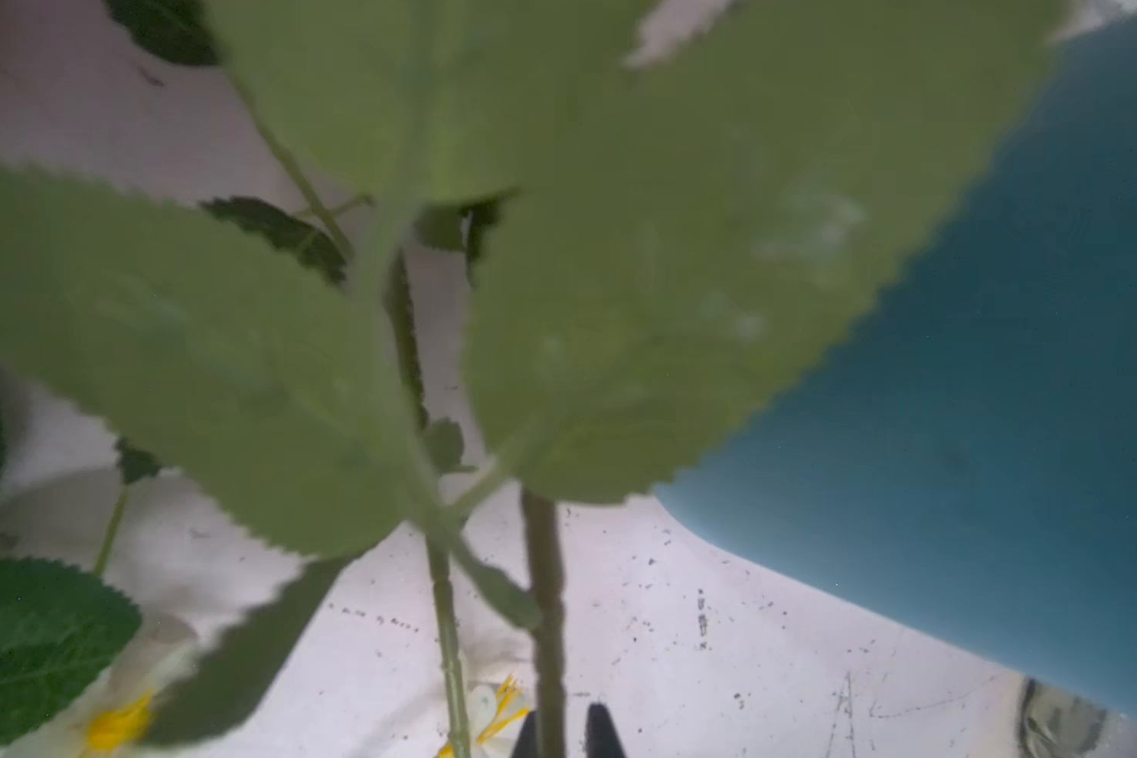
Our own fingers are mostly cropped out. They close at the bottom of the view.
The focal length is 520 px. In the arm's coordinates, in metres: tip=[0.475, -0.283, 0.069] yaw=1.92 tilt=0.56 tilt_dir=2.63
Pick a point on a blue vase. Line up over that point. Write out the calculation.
Blue vase: at (1030, 472)
Spot straight below the gripper: (494, 632)
Gap right in the image: about 0.033 m
Gap up in the image: about 0.052 m
Image right, in the arm's axes = (cos(yaw), sin(yaw)) = (cos(1.92), sin(1.92)) = (-0.342, 0.940)
Image up, in the arm's axes = (-sin(yaw), cos(yaw)) = (-0.940, -0.342)
Move = gap right * image right + gap up * image up = 0.033 * (-0.342, 0.940) + 0.052 * (-0.940, -0.342) = (-0.060, 0.013) m
Target = tip + move = (0.475, -0.283) + (-0.060, 0.013) = (0.415, -0.270) m
Distance to move = sqrt((-0.060)^2 + 0.013^2) = 0.061 m
Already lined up (within 0.02 m)? 0.061 >= 0.02, so no
